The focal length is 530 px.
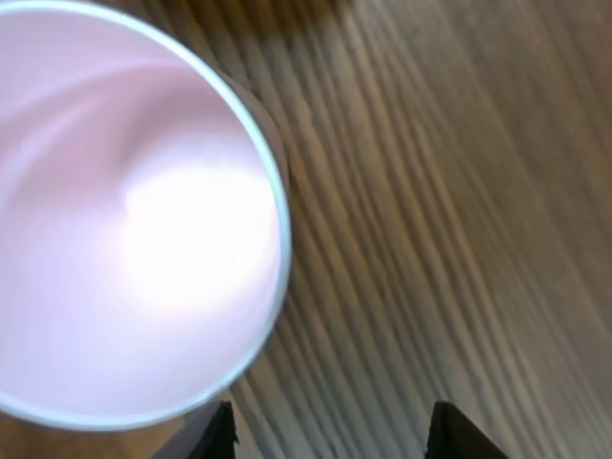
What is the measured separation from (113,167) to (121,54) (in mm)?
52

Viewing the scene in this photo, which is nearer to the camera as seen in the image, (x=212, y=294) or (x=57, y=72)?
(x=57, y=72)

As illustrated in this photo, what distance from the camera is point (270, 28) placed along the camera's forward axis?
0.534 feet

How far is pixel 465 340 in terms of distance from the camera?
0.181 m

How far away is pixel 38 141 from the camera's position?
13.6cm

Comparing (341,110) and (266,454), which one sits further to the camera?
(266,454)

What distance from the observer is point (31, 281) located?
5.10 inches

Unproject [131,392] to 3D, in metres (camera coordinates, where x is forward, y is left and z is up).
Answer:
(0.109, 0.035, -0.033)

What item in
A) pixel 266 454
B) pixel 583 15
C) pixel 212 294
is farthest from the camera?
pixel 266 454

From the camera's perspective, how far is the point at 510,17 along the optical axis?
0.154m

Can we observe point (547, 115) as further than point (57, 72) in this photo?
Yes

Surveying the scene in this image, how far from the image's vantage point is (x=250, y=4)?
0.531 feet

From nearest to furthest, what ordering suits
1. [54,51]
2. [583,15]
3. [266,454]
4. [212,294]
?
[54,51], [583,15], [212,294], [266,454]

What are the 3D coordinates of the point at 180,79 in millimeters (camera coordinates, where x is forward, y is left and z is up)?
(159, 37, 44)

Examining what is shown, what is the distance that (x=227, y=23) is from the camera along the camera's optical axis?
16.4 cm

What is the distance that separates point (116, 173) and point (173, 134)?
2.2cm

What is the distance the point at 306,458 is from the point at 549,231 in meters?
0.121

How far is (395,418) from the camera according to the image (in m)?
0.192

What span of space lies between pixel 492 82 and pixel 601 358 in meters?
0.103

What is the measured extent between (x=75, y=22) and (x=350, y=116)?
9.1cm

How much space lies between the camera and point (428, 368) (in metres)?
0.185

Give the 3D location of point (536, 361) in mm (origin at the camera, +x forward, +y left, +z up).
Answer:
(181, -81, -47)

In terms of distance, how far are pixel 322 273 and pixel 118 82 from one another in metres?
0.086
